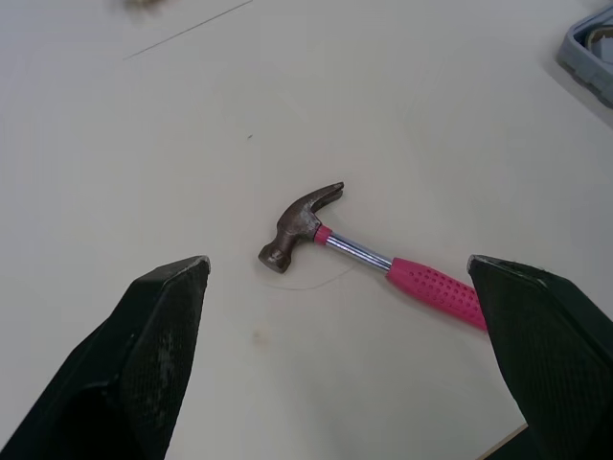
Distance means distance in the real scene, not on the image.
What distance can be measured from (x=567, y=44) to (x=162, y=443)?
0.358 metres

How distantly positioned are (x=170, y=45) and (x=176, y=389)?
344 mm

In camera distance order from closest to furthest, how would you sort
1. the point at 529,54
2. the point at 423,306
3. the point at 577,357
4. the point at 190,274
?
1. the point at 577,357
2. the point at 190,274
3. the point at 423,306
4. the point at 529,54

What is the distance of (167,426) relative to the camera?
7.1 cm

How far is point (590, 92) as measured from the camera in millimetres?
283

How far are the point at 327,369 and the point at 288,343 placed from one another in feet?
0.092

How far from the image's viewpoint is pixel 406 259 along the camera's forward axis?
0.250 m

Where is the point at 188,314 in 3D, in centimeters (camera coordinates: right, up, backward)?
(-2.7, -1.9, -8.4)

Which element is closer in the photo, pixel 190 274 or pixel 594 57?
pixel 190 274

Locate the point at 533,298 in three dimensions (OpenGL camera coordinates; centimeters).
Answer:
(4.5, -1.3, -7.5)

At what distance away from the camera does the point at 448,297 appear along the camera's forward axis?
0.741ft

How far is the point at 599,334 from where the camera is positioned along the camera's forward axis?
61 millimetres

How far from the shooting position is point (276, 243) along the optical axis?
246mm

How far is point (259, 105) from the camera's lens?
30.3cm

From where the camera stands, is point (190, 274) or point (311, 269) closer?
point (190, 274)

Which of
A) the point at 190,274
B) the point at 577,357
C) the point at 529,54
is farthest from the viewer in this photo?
the point at 529,54

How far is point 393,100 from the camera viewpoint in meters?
0.296

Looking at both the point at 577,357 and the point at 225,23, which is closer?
the point at 577,357

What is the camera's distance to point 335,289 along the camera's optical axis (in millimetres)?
246

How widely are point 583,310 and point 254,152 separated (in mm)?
249

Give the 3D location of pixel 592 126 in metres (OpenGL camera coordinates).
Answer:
(0.208, 0.077, -0.273)
